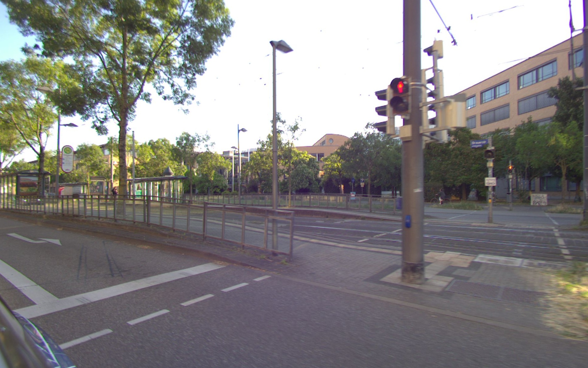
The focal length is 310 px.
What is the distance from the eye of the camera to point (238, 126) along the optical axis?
83.0 ft

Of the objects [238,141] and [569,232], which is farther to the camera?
[238,141]

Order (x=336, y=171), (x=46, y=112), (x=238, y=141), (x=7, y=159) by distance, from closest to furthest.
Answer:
(x=46, y=112) < (x=238, y=141) < (x=7, y=159) < (x=336, y=171)

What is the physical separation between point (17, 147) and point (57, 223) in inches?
826

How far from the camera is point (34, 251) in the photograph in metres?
8.11

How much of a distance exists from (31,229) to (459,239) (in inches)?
657

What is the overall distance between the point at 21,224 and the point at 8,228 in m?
2.60

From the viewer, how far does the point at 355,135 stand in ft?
98.2

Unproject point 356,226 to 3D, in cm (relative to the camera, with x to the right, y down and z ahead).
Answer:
(256, 170, 1291)

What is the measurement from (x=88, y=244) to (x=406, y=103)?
9.24m

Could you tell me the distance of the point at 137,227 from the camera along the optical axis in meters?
10.0

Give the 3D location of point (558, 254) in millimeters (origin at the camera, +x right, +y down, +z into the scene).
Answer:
(5575, 1433, 6631)

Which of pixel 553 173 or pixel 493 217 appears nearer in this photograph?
pixel 493 217

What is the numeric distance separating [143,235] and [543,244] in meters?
10.9

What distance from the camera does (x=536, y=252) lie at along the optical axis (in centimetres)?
697

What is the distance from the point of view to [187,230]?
9457 millimetres

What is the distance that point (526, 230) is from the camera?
36.2 feet

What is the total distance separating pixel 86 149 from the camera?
142 feet

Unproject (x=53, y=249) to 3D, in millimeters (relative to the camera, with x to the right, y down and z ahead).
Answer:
(-6439, 1694, 8386)

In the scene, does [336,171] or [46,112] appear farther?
[336,171]

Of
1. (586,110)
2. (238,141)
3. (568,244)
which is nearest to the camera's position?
(568,244)

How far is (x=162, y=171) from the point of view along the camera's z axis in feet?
169

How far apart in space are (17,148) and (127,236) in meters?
28.4
